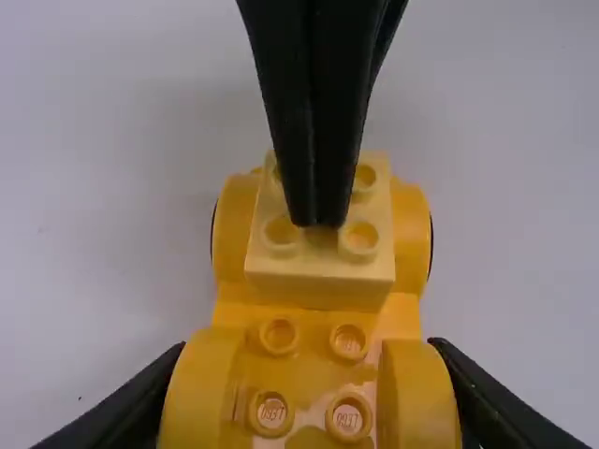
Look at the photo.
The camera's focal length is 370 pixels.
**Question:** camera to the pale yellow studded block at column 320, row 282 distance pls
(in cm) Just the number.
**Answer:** 7.8

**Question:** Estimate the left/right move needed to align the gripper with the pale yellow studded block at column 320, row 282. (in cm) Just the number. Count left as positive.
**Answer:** -0.2

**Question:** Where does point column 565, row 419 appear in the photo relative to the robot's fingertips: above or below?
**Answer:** below

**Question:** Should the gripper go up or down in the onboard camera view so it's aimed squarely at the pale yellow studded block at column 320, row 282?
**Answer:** up

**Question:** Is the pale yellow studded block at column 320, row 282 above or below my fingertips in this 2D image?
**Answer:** above

